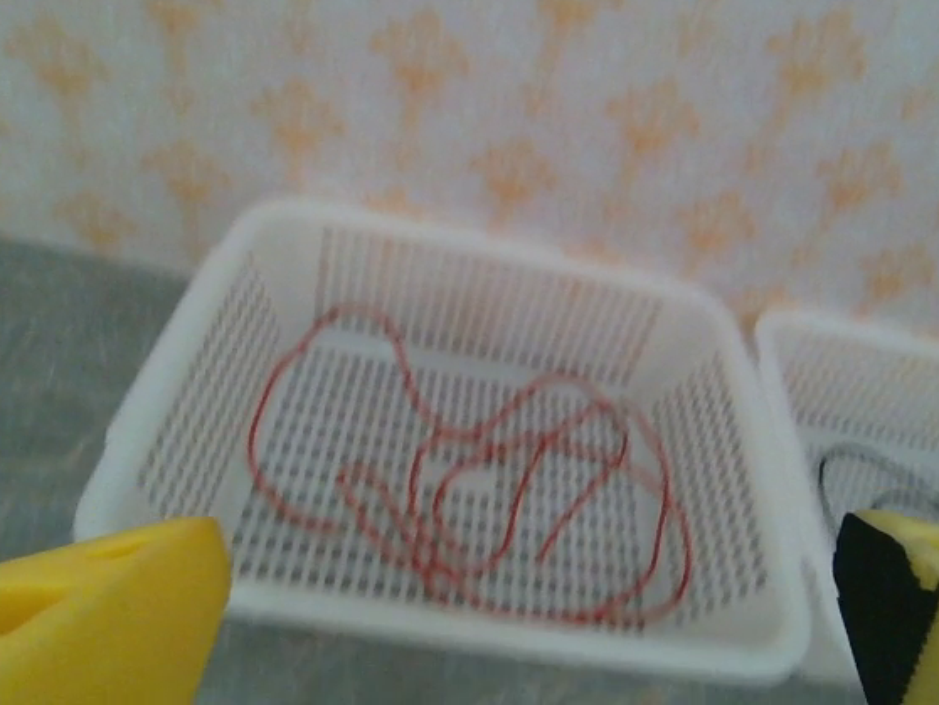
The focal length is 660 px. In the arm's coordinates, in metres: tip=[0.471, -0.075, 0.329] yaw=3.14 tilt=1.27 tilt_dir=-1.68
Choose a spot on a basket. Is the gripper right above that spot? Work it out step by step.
Basket: at (490, 317)
Spot straight below the gripper: below the picture
Gap right in the picture ≈ 0.052 m
Gap up in the picture ≈ 0.306 m
Picture right, in the arm's axes = (cos(yaw), sin(yaw)) = (cos(3.14), sin(3.14)) = (-1.000, 0.002)
Picture up, in the arm's axes = (-sin(yaw), cos(yaw)) = (-0.002, -1.000)
Move = gap right × picture right + gap up × picture up = 0.052 × (-1.000, 0.002) + 0.306 × (-0.002, -1.000) = (-0.053, -0.306) m
Goal = tip + move = (0.471, -0.075) + (-0.053, -0.306) = (0.418, -0.381) m
Distance to move = √((-0.053)² + (-0.306)²) = 0.311 m
Lined up (within 0.02 m)? 0.311 ≥ 0.02, so no
